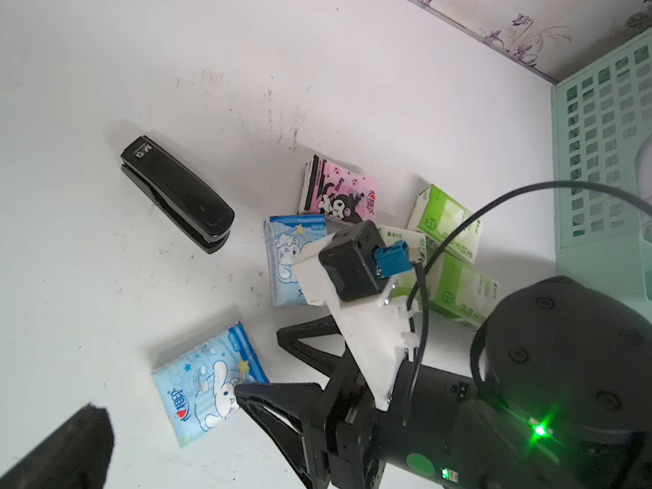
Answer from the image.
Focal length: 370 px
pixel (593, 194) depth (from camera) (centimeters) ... 49.3
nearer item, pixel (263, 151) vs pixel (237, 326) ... pixel (237, 326)
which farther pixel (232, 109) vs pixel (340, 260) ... pixel (232, 109)
